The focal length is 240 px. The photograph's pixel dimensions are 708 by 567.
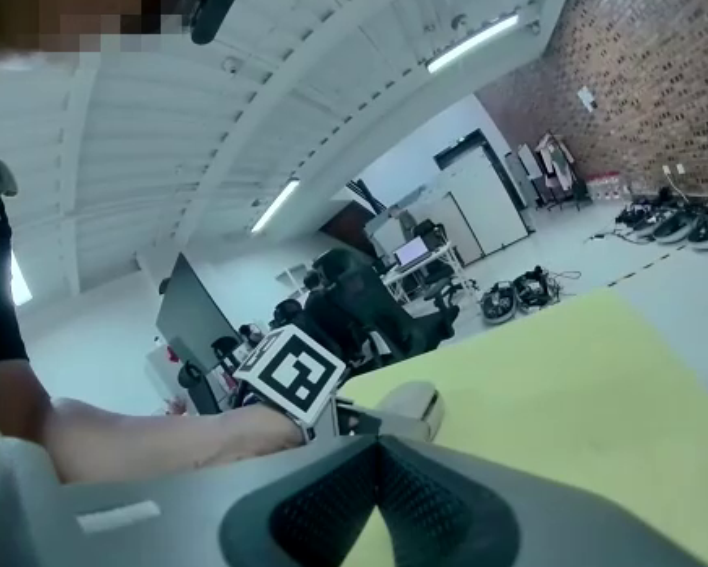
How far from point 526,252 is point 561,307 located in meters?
3.376

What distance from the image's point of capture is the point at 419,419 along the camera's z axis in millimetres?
238

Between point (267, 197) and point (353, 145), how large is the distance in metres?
1.621

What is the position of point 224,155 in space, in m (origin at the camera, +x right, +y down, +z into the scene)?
(-1.376, -1.369, 2.368)

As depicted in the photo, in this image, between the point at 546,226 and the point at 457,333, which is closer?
the point at 457,333

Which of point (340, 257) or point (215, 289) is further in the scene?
point (215, 289)

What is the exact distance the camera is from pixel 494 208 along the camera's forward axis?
388.8 centimetres

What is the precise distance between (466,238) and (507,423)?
15.340 feet

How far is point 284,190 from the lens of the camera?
323.7 centimetres

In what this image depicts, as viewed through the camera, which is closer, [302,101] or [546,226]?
[302,101]

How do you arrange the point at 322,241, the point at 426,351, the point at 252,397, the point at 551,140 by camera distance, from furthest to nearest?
the point at 322,241 > the point at 551,140 > the point at 426,351 > the point at 252,397

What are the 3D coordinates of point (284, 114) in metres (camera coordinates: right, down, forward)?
(-0.796, -1.883, 2.478)

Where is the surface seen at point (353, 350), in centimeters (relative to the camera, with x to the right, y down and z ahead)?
(-1.4, 60.7, 217.5)

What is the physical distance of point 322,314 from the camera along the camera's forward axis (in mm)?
2172

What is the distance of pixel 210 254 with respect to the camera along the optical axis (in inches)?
142.18

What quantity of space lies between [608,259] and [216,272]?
4692 millimetres

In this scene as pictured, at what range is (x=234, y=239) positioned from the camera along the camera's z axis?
406.5 cm

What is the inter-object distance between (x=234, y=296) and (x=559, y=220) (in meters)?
5.489

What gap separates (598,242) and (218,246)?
5.034 m

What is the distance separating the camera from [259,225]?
3.689 m

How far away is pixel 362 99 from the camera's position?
291.6 cm

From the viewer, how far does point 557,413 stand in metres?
0.163

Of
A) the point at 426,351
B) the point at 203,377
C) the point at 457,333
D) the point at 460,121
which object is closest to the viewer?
the point at 426,351
